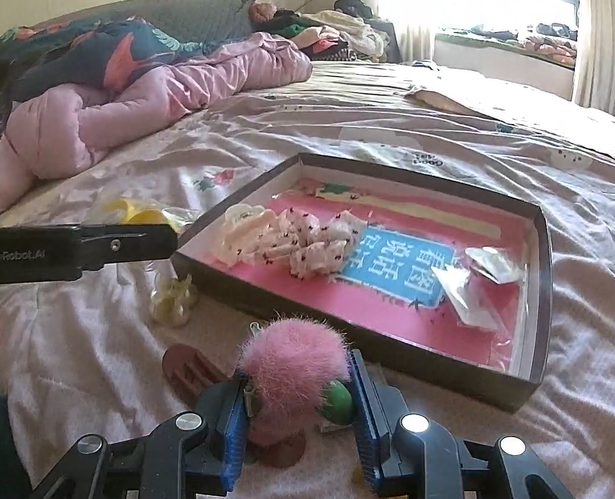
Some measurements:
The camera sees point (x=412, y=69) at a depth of 1405 millimeters.
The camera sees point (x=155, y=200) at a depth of 422 millimeters.
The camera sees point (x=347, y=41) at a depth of 1918 millimeters.
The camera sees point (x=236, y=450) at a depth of 70 millimeters.
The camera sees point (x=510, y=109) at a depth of 785 millimeters.
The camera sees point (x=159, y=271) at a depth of 293 millimeters.
